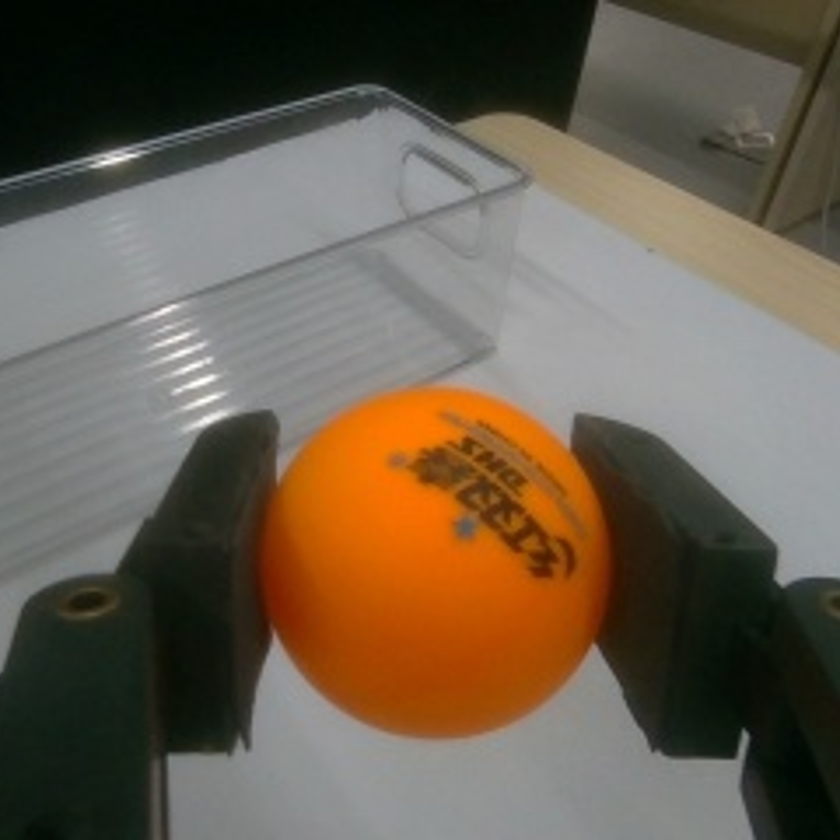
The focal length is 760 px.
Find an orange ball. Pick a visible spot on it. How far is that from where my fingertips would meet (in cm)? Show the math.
Where the fingertips would meet: pixel (412, 464), depth ≈ 11.2 cm
Orange ball: pixel (432, 540), depth ≈ 6.8 cm
Ahead = object depth - fingertip depth = 6.8 - 11.2 = -4.4 cm
Right of the fingertips ≈ -0.2 cm
Down from the fingertips ≈ 0.4 cm
Straight-line distance = √(ahead² + right² + down²) = √((-4.4)² + (-0.2)² + 0.4²) = 4.4 cm
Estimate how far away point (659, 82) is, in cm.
229.2
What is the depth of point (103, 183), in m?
0.269
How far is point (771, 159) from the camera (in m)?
1.572
